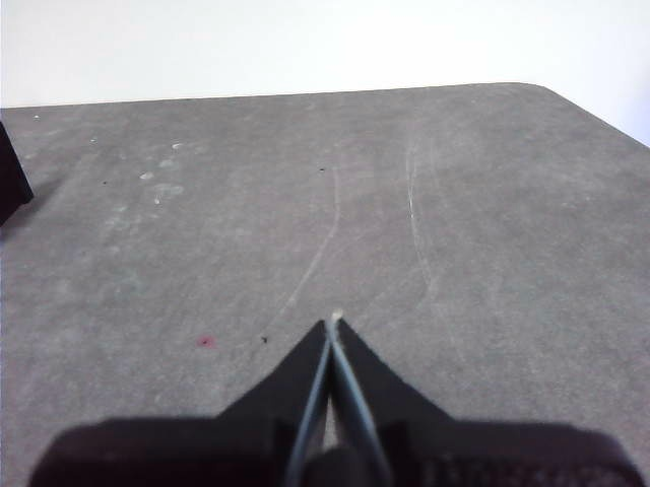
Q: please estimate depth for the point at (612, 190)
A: 0.438 metres
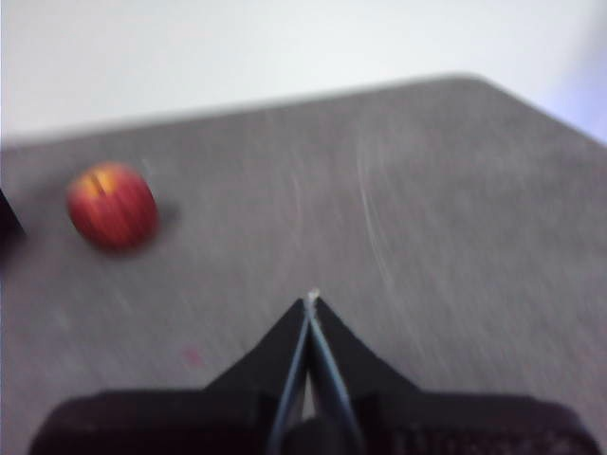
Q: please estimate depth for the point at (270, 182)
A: 0.509 metres
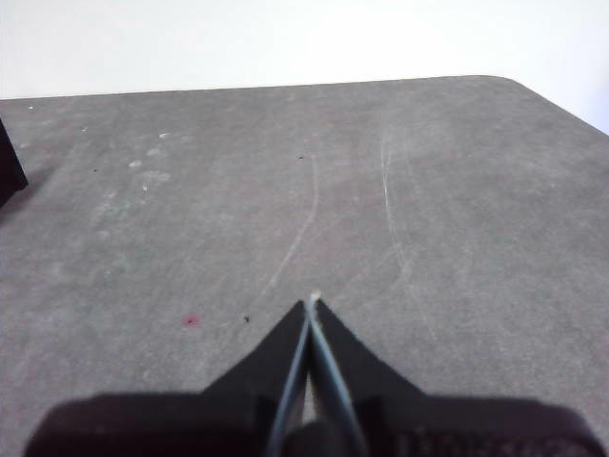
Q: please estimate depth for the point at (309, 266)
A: 0.331 metres
